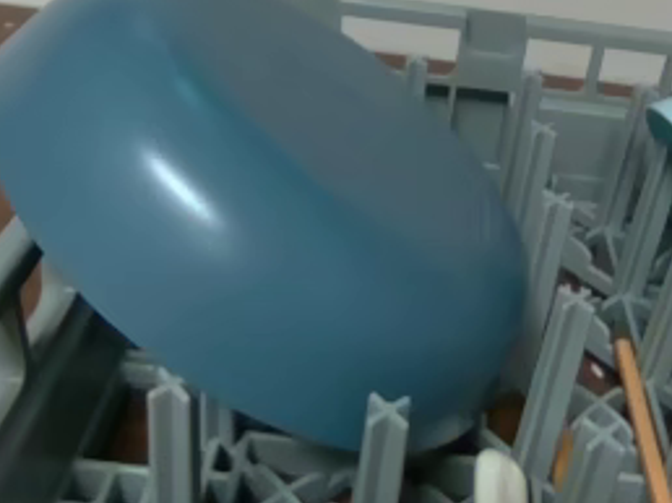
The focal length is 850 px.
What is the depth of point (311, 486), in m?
0.27
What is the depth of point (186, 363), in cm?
20.2
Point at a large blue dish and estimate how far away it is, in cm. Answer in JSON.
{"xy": [256, 207], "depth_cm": 21.1}
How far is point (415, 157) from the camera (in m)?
0.28
